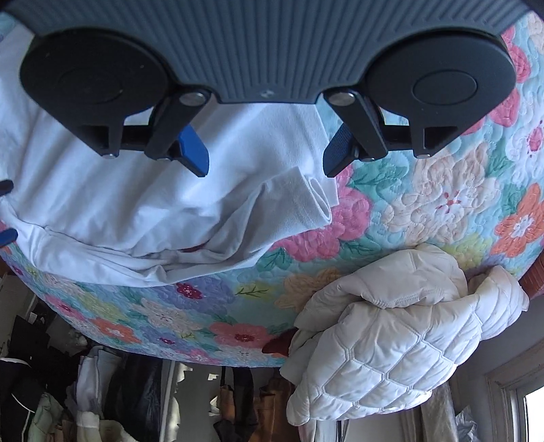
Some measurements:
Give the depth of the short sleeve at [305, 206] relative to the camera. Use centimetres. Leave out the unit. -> 22.0
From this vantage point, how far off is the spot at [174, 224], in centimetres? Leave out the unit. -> 30.2
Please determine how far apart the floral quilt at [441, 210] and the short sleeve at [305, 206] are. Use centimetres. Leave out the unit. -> 20.2
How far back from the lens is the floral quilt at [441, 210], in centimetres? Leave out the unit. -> 27.6
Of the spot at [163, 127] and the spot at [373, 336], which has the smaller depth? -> spot at [163, 127]
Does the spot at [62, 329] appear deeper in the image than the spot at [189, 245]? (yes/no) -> Yes
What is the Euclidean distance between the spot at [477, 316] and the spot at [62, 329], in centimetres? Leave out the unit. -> 216.8
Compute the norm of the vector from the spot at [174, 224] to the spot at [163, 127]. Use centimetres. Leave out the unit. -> 24.4
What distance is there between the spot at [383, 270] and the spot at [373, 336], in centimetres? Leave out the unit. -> 8.8
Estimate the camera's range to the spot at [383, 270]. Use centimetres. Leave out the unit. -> 30.9
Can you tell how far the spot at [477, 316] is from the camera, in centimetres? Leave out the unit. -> 27.9
